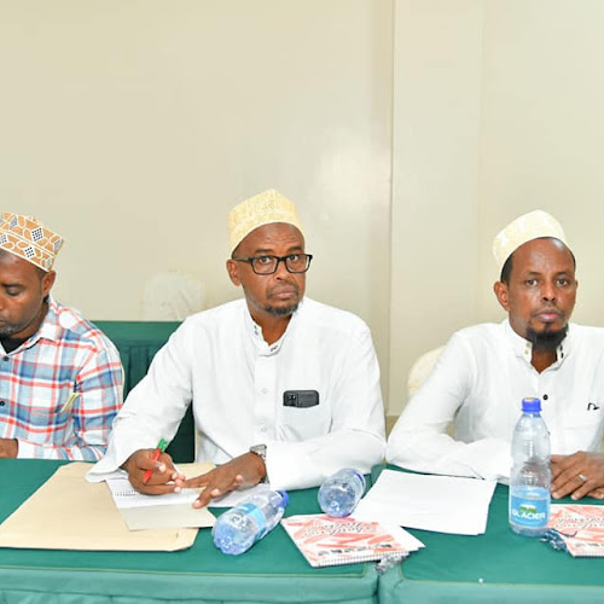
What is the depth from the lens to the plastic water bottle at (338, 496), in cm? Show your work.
Edge pixels: (341, 469), (341, 518)
True span across the line of sight ≈ 11.6 cm
Span in pixels = 518 - 469 = 49 px
Focal length ≈ 770 px
Depth = focal length * true span / span in pixels = 770 * 11.6 / 49 = 182.3 cm
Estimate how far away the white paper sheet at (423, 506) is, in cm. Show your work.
Edge pixels: (363, 497), (488, 510)
True span across the line of sight ≈ 30.3 cm
Span in pixels = sqrt((488 - 363)^2 + (510 - 497)^2) = 126 px
Depth = focal length * true span / span in pixels = 770 * 30.3 / 126 = 185.2 cm
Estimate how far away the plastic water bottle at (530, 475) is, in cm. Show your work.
Edge pixels: (530, 397), (529, 536)
True span across the line of sight ≈ 32.2 cm
Span in pixels = sqrt((530 - 529)^2 + (536 - 397)^2) = 139 px
Depth = focal length * true span / span in pixels = 770 * 32.2 / 139 = 178.4 cm
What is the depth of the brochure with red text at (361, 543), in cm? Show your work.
Edge pixels: (291, 540), (420, 541)
True span across the line of sight ≈ 27.3 cm
Span in pixels = sqrt((420 - 291)^2 + (541 - 540)^2) = 129 px
Depth = focal length * true span / span in pixels = 770 * 27.3 / 129 = 163.0 cm
